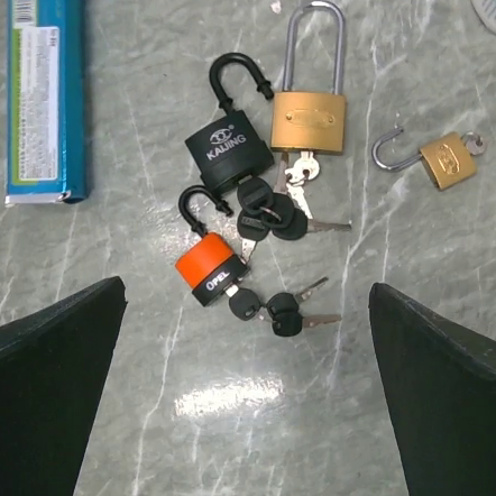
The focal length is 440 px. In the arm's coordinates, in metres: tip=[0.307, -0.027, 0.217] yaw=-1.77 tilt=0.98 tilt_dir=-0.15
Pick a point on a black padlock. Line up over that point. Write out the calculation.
Black padlock: pixel (224, 153)
Where the gripper would land: (275, 285)
Gap right in the image: about -0.036 m
Gap up in the image: about 0.100 m
Image right, in the arm's axes = (cos(yaw), sin(yaw)) = (cos(-1.77), sin(-1.77)) = (-0.198, -0.980)
Image up, in the arm's axes = (-sin(yaw), cos(yaw)) = (0.980, -0.198)
Move = gap right * image right + gap up * image up = -0.036 * (-0.198, -0.980) + 0.100 * (0.980, -0.198) = (0.105, 0.015) m
Goal = tip + move = (0.307, -0.027) + (0.105, 0.015) = (0.412, -0.012) m
Distance to move = sqrt(0.105^2 + 0.015^2) = 0.106 m
Lined up already (within 0.02 m)? 0.106 >= 0.02, so no
